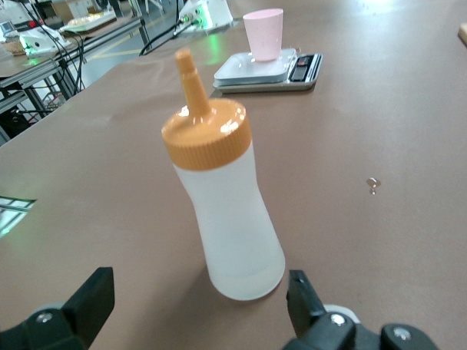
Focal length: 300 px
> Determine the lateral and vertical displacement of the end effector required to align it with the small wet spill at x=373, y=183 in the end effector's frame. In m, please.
0.179 m right / 0.023 m up
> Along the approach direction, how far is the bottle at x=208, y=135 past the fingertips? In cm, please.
approximately 0.6 cm
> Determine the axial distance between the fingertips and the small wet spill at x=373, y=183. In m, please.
approximately 0.166 m
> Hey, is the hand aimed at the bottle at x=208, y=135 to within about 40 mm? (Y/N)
N
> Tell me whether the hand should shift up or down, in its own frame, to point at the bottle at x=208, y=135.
up
